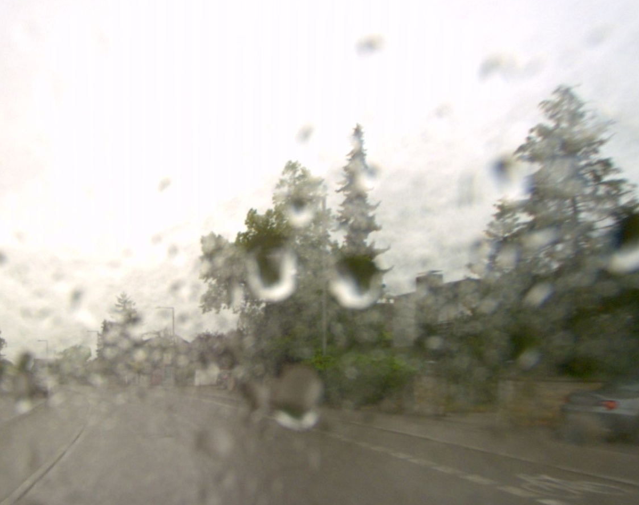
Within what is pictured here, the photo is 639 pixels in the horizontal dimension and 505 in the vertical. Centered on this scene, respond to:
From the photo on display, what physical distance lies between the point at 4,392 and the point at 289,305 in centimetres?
1841

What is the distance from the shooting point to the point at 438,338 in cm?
2772

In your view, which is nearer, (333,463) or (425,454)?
(333,463)

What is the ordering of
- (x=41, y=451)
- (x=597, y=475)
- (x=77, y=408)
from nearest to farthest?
1. (x=597, y=475)
2. (x=41, y=451)
3. (x=77, y=408)

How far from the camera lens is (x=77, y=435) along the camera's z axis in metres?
12.9

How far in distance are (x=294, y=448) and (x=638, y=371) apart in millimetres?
7626

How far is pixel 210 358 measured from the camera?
45114 mm

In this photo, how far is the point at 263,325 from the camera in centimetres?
2646

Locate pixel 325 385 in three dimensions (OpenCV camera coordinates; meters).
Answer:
(0.22, 5.00, 20.32)

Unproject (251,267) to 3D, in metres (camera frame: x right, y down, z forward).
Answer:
(-3.06, 0.58, 23.87)

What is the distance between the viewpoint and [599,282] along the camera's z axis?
546 inches

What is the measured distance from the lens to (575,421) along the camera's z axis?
37.0ft

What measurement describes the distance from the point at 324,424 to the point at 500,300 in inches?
439

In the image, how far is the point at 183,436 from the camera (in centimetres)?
1250

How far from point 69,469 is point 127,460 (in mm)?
1237

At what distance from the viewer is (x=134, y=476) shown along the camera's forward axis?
24.7 ft

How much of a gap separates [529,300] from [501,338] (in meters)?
8.16

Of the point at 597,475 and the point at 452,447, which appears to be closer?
the point at 597,475

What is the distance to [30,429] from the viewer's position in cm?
1338

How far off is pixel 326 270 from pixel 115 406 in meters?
12.9

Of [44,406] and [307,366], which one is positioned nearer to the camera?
[307,366]

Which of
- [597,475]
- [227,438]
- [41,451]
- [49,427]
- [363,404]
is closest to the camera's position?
[597,475]

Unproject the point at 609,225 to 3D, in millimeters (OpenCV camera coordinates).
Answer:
(6357, -342, 15042)
